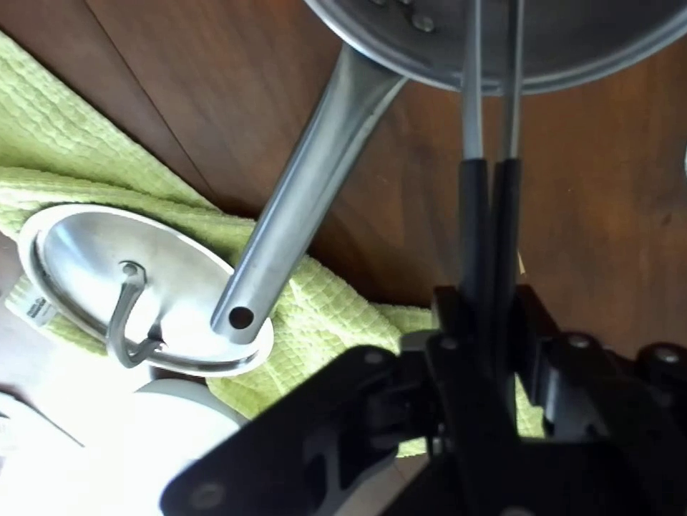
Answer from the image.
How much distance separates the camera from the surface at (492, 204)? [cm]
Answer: roughly 15.2 centimeters
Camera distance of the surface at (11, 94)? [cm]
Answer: roughly 31.9 centimeters
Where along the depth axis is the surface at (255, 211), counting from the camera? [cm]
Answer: roughly 35.6 centimeters
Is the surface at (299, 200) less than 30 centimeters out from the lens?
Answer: yes
